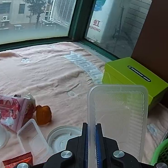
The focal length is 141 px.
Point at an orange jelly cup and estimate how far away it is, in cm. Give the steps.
Position in the image: (44, 115)
Opposite edges: (43, 125), (43, 105)
Size in pixels = 125 - 105 = 20 px
Real size ≈ 4.7 cm
Depth = focal length · real size / size in pixels = 141 · 4.7 / 20 = 33.1 cm
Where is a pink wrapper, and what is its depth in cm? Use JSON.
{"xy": [6, 111], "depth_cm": 28.5}
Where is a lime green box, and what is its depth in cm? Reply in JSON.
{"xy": [133, 78], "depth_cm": 43.0}
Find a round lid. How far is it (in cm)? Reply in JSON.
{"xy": [60, 137], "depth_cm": 30.4}
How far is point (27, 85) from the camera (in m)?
0.421
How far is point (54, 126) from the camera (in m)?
0.328
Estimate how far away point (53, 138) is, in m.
0.298
